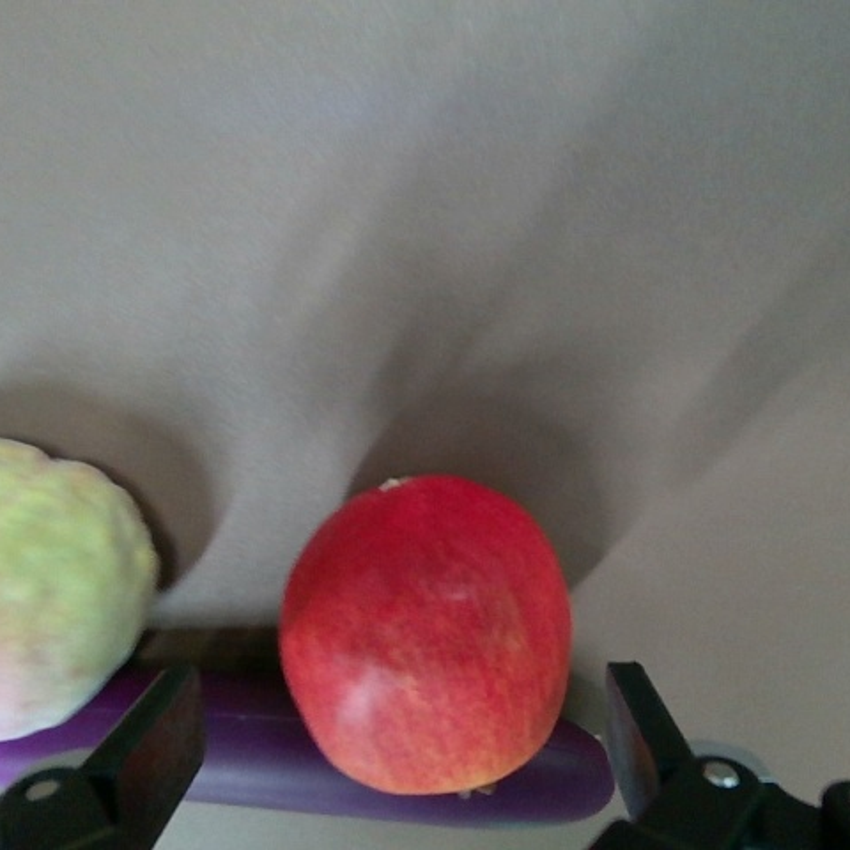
1. If I wanted my jaws lined up with the spot near (4, 585), how far would I slide sideways?
3.5 inches to the left
2. how far do the fingers have to go forward to get to the purple eggplant near (216, 771)
1.1 inches
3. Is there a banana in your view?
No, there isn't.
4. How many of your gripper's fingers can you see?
Two
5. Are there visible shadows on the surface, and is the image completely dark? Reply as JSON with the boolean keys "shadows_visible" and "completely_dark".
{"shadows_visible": true, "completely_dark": false}
